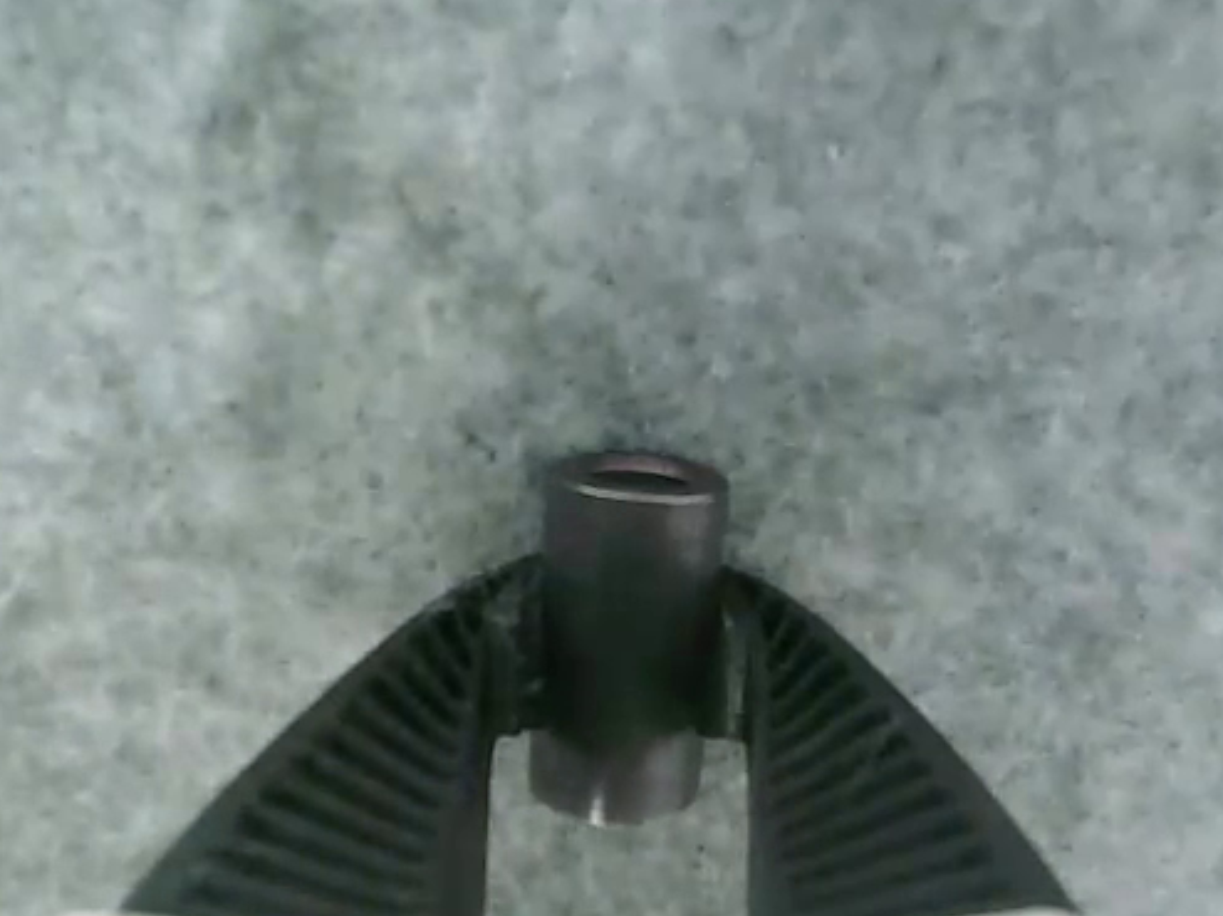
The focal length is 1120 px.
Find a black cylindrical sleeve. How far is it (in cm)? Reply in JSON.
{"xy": [630, 538], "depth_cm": 10.6}
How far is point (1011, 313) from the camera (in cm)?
11.5
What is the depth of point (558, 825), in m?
0.126
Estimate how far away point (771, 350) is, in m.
0.115
